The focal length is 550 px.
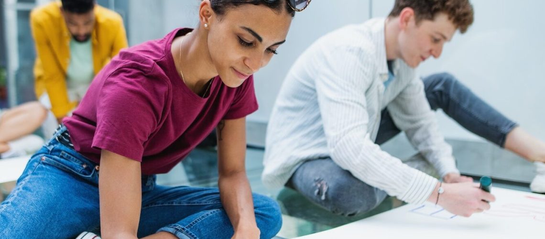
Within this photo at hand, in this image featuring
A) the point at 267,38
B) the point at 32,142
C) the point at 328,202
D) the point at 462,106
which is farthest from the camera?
the point at 32,142

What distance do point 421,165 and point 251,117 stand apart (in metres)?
1.30

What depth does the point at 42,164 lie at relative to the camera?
1183 mm

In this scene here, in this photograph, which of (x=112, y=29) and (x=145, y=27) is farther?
(x=145, y=27)

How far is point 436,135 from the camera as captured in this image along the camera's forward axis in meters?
1.93

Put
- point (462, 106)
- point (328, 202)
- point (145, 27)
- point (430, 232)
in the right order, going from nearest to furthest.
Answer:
point (430, 232)
point (328, 202)
point (462, 106)
point (145, 27)

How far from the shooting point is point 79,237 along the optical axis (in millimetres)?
1099

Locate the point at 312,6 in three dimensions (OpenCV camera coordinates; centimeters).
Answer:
(18, -51, 250)

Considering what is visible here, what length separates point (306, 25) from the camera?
258 centimetres

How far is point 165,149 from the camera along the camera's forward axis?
1.23 meters

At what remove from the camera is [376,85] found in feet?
5.48

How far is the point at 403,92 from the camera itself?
1.91 meters

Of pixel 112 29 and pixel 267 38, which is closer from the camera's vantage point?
pixel 267 38

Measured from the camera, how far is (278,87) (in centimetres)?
288

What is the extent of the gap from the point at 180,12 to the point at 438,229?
2049mm

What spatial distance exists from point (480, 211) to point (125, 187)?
85cm

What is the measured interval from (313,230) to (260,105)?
4.77ft

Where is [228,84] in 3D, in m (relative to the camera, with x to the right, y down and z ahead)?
(-0.09, -0.07, 1.08)

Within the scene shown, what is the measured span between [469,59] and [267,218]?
4.73ft

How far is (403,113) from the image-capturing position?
1967 millimetres

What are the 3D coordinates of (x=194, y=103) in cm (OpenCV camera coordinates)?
(-16, -3, 115)

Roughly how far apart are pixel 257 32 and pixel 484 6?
5.09 feet

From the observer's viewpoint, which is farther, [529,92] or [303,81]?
[529,92]
